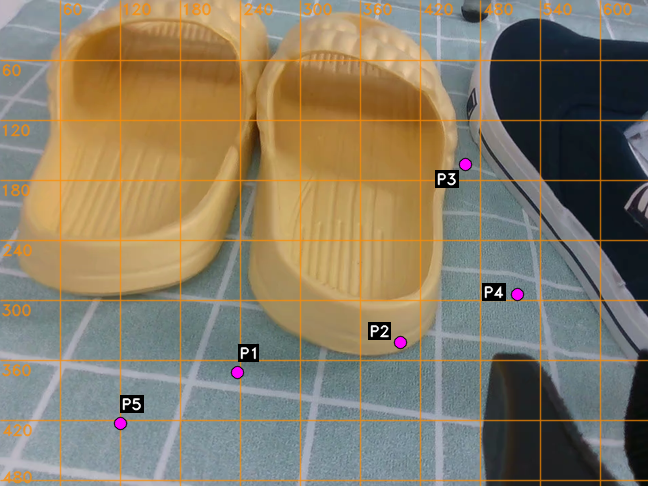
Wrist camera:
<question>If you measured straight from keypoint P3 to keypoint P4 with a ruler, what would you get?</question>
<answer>Straight line: 0.132 meters.</answer>
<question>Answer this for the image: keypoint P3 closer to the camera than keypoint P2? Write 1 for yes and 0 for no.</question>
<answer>0</answer>
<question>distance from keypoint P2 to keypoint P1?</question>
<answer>About 0.083 meters apart.</answer>
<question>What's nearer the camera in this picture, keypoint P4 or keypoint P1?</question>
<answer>Should be keypoint P1.</answer>
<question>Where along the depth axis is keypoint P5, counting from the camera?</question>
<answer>I'd estimate 0.274 meters.</answer>
